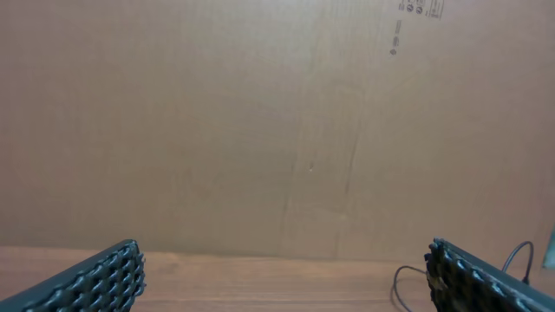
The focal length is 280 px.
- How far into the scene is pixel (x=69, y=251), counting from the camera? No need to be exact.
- About 561 mm from the camera.
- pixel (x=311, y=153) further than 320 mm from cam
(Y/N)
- Y
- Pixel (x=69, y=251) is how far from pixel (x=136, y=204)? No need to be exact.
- My estimate is 151 mm.
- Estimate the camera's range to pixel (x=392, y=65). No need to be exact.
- About 654 mm.
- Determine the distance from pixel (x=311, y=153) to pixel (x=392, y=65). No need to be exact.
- 279 mm
